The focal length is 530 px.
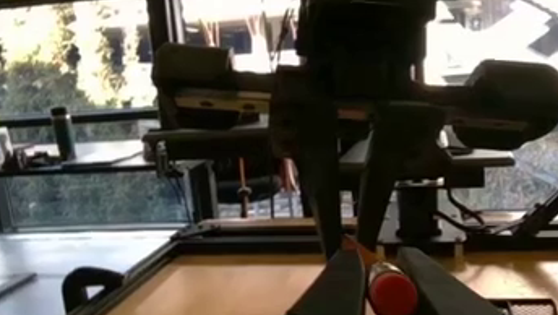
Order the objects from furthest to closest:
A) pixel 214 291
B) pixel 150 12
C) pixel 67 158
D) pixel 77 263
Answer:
1. pixel 77 263
2. pixel 67 158
3. pixel 150 12
4. pixel 214 291

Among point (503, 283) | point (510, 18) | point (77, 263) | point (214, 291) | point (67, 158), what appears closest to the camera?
point (503, 283)

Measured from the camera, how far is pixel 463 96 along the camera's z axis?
243mm

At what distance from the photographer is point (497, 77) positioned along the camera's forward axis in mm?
238

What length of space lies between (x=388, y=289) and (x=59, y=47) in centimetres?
370.2

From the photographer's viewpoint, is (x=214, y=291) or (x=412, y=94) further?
(x=214, y=291)

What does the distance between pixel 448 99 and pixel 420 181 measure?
1.619 ft

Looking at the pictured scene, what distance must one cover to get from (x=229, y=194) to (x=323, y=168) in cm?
249.5

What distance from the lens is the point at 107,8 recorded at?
10.962 ft

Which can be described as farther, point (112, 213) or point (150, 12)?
point (112, 213)

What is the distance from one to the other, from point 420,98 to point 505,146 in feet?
0.20

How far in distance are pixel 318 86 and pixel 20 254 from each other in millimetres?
3765

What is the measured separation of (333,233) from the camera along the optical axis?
0.774 ft

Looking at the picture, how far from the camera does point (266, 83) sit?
0.25m

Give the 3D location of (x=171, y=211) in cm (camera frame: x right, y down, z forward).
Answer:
(-68.8, 35.6, 347.1)

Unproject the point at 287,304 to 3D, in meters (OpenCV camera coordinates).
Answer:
(0.011, 0.168, 0.597)

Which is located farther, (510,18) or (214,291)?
(510,18)

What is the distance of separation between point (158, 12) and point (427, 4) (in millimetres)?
1045

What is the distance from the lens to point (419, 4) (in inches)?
8.34

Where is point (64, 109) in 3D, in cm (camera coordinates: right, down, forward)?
(-95.3, -21.1, 246.0)

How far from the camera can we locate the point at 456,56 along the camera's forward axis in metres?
2.95

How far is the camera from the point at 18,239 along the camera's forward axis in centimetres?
384.8

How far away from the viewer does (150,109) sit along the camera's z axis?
3396mm
